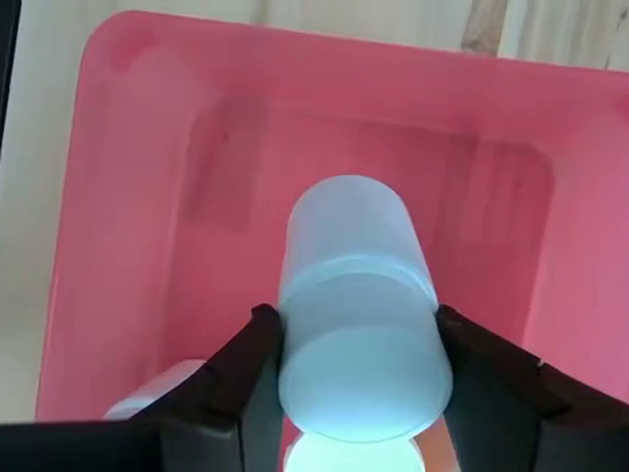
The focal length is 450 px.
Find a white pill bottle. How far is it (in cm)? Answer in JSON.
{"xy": [357, 310], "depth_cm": 8.7}
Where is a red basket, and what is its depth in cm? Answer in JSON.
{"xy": [592, 233], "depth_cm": 19.0}
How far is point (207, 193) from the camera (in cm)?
20.9
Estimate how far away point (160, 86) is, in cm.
17.9
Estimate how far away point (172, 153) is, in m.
0.21
